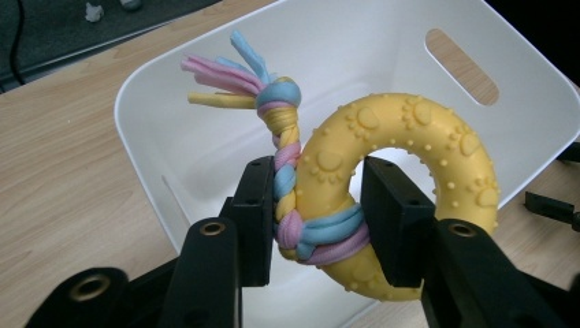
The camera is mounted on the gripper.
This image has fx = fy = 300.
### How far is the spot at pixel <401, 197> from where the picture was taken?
7.6 cm

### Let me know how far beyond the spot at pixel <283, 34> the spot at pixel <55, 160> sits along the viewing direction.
7.4 cm

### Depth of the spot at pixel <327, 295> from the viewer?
28.0 cm

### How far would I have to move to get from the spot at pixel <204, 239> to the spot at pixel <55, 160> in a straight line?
32.9 cm

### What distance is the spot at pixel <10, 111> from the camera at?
31.9 cm

